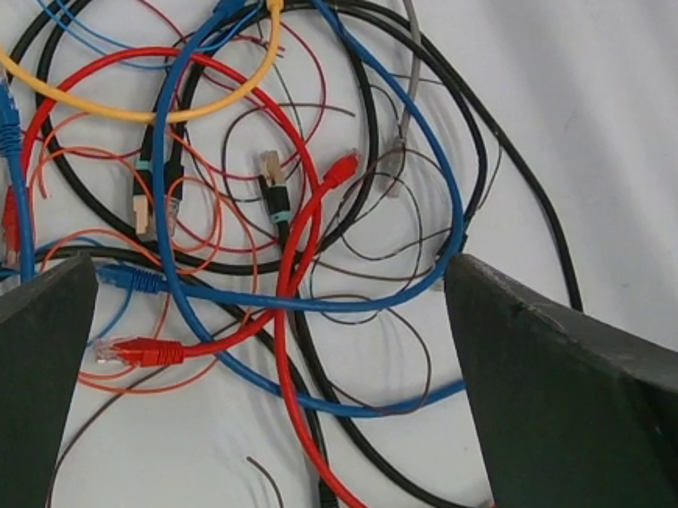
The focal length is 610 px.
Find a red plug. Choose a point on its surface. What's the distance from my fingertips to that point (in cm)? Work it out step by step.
Where the fingertips would meet: at (267, 270), depth ≈ 14.9 cm
Red plug: at (139, 352), depth ≈ 28.2 cm
Ahead = object depth − fingertip depth = 28.2 − 14.9 = 13.3 cm
Right of the fingertips ≈ -6.1 cm
Down from the fingertips ≈ 5.4 cm
Straight-line distance = √(ahead² + right² + down²) = √(13.3² + (-6.1)² + 5.4²) = 15.6 cm
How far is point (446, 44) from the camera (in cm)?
48.4
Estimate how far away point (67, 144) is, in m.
0.338
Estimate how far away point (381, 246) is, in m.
0.394
